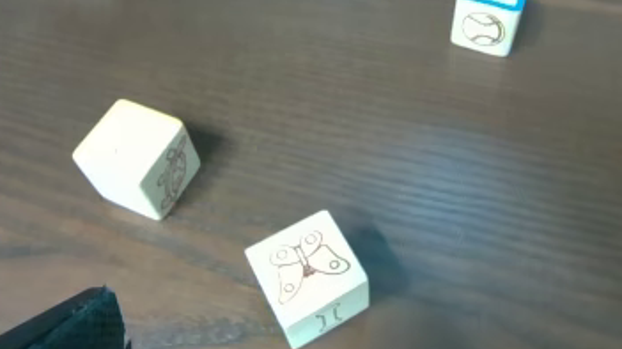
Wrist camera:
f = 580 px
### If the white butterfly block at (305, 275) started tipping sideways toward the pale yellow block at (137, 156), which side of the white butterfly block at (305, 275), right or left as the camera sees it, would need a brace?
Left

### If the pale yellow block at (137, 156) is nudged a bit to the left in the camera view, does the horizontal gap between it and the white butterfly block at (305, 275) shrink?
No

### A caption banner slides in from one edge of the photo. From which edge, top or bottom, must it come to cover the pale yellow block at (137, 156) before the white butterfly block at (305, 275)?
Top

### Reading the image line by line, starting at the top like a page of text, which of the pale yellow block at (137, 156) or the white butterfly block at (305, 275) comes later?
The white butterfly block

